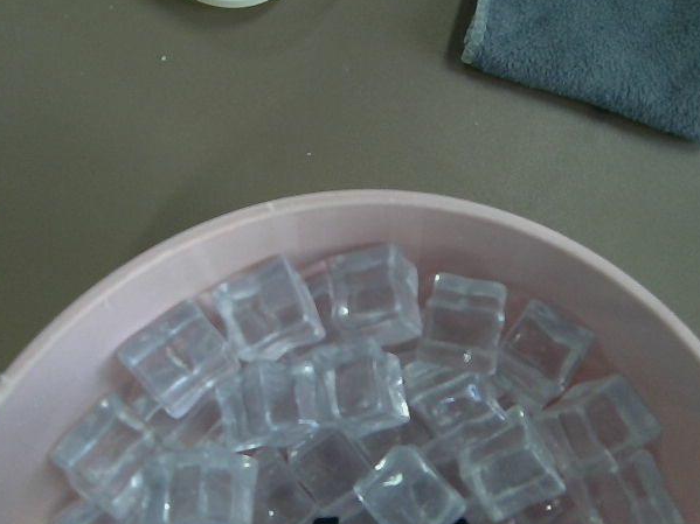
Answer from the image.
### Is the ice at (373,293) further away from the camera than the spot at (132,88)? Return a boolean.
false

